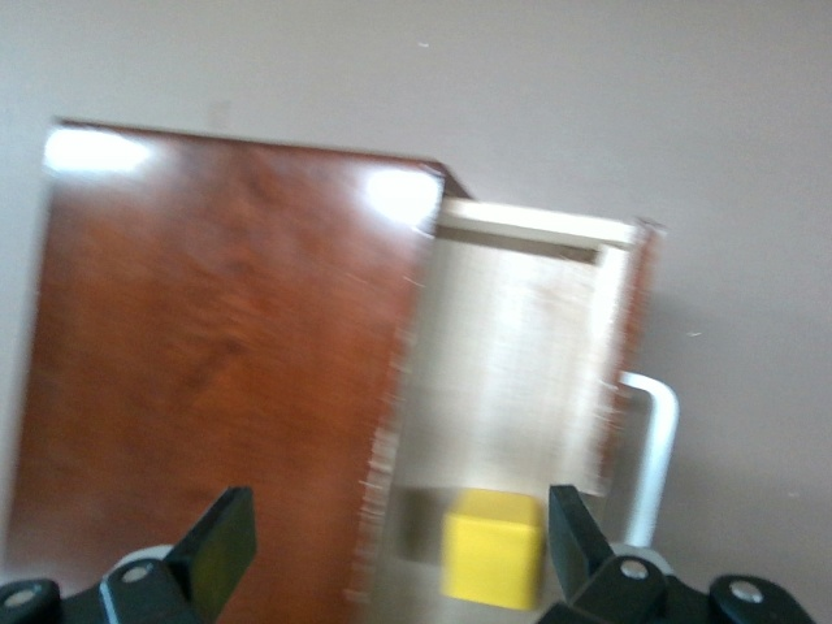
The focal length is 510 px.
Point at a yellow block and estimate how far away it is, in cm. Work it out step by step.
Position in the image: (493, 547)
Edge pixels: (442, 544), (541, 554)
Span in pixels = √((541 − 442)² + (554 − 544)²) = 100 px
Physical span ≈ 5.5 cm
Distance = focal length × physical span / span in pixels = 510 × 5.5 / 100 = 28.1 cm
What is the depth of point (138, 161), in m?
0.302
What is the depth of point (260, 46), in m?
0.514
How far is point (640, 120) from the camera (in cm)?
41.5
